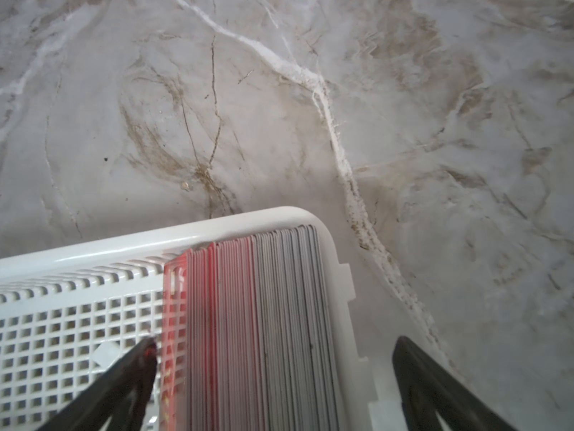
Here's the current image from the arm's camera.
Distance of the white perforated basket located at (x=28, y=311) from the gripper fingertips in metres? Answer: 0.167 m
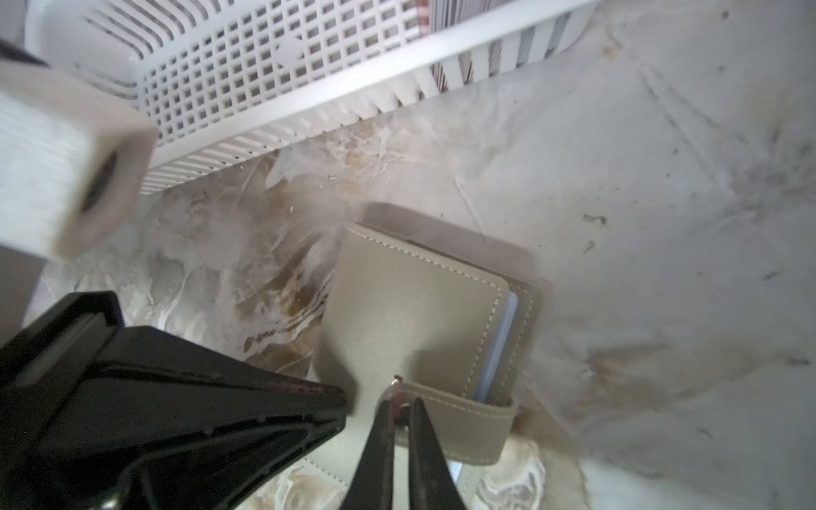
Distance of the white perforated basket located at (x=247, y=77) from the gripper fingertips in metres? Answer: 0.170 m
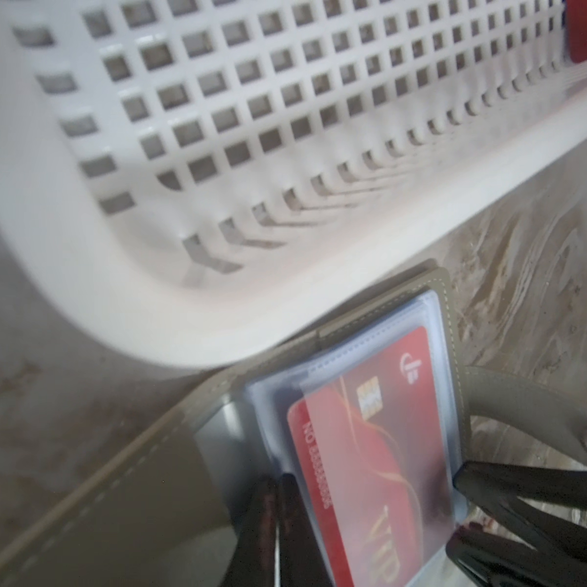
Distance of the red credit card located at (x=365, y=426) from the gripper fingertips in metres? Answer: 0.031 m
